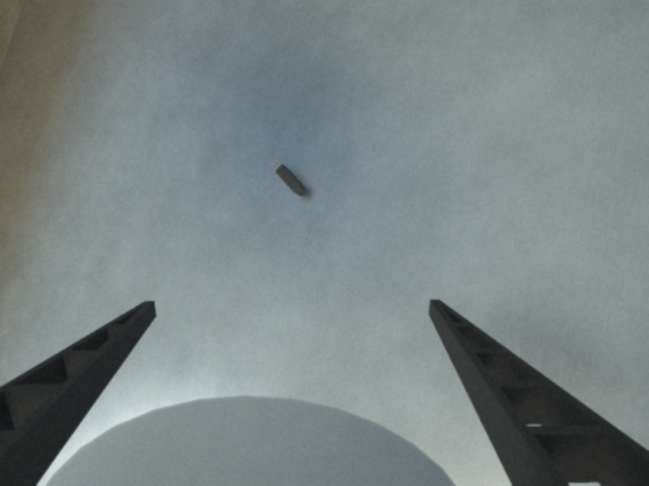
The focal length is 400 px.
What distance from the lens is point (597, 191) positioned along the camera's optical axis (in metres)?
0.29

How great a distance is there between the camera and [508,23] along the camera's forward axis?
1.109 ft

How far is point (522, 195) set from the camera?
30.9 cm

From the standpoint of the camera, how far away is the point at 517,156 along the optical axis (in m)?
0.32

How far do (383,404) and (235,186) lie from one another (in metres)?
0.27

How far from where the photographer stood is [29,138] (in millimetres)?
706

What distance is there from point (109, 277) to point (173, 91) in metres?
0.26

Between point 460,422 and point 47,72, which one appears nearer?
point 460,422

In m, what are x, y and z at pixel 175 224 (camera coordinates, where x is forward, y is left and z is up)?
(0.488, 0.181, 0.022)

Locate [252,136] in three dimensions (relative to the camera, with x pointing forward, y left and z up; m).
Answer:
(0.454, 0.081, 0.120)

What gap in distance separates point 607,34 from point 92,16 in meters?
0.74

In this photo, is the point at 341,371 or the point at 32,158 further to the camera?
the point at 32,158

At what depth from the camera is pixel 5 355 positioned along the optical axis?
0.61m

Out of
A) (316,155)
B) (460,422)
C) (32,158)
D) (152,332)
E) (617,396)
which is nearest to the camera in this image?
(617,396)

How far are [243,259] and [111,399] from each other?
0.25 meters

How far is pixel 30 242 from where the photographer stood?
2.102 feet

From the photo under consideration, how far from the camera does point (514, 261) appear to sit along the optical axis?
0.995 feet

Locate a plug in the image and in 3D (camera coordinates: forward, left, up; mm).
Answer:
(288, 178), at (403, 36, 64)
